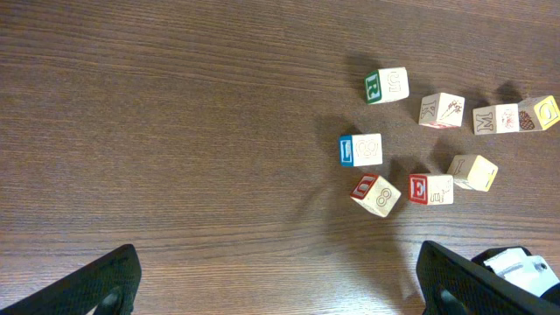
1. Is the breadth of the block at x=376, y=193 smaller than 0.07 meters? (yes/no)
Yes
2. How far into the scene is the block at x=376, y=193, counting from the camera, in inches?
Around 10.8 inches
